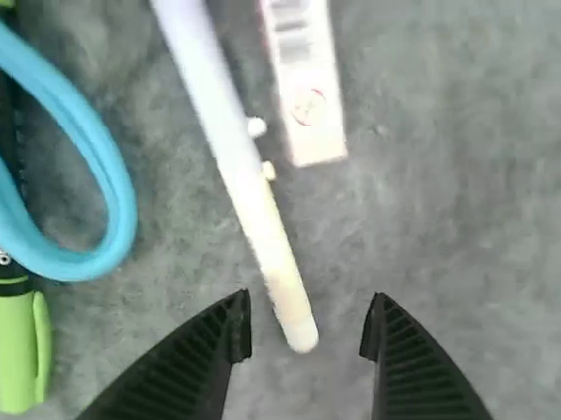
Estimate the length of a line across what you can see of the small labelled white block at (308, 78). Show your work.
Actual size ≈ 1.9 cm
Opposite edges: (276, 84), (338, 74)
Apparent size = √((338 − 276)² + (84 − 74)²) = 63 px
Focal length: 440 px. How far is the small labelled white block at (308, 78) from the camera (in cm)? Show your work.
Distance from the camera = focal length × actual size ÷ apparent size = 440 × 1.9 ÷ 63 = 13.3 cm
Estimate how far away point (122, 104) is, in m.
0.129
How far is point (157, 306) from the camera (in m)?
0.149
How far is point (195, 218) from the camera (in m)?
0.143
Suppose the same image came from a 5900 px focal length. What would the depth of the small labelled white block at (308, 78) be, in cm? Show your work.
Distance from the camera = focal length × actual size ÷ apparent size = 5900 × 1.9 ÷ 63 = 177.9 cm
